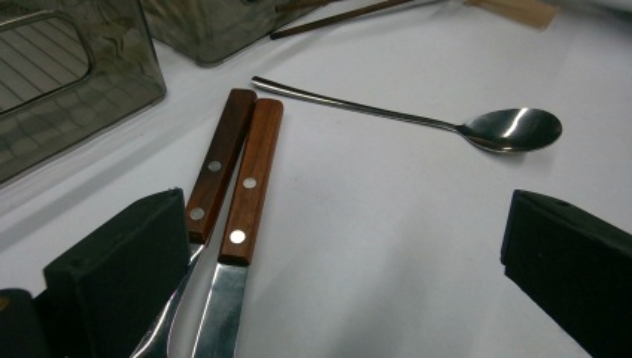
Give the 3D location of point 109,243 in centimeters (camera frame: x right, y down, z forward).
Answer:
(-3.9, 1.2, 6.0)

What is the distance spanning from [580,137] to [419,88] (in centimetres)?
10.9

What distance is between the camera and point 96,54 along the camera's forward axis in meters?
0.149

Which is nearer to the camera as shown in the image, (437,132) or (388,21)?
(437,132)

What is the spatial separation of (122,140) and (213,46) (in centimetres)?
8.3

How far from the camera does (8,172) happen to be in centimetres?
14.6

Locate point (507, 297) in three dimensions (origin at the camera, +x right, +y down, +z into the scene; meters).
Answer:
(0.084, 0.052, 0.140)

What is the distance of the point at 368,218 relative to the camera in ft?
0.517

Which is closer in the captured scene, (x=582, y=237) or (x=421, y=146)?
(x=582, y=237)

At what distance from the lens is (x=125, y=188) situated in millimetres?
154

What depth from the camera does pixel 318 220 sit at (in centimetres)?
15.4

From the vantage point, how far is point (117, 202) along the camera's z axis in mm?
149

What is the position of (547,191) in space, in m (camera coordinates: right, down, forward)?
(0.130, 0.007, 0.181)

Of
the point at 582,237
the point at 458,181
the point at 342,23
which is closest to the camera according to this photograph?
the point at 582,237

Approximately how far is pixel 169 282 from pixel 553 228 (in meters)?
0.088

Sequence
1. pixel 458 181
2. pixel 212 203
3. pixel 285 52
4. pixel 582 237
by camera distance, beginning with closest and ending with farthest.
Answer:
pixel 582 237 → pixel 212 203 → pixel 458 181 → pixel 285 52

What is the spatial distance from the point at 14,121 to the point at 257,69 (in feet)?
0.433

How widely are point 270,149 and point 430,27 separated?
8.26 inches

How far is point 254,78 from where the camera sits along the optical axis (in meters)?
0.209

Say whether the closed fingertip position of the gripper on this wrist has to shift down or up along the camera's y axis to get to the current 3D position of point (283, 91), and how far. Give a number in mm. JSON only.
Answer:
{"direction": "up", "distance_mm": 63}

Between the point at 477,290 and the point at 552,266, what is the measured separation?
0.257ft

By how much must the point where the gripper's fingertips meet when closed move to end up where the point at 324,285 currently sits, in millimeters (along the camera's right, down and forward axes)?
(-6, 37, 22)

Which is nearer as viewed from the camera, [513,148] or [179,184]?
[179,184]

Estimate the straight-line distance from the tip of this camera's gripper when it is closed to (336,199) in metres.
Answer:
0.049

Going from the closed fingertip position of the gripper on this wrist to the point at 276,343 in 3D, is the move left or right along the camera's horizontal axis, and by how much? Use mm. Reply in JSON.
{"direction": "left", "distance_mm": 24}

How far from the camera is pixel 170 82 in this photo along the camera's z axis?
0.668 feet

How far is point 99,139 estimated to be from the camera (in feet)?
0.559
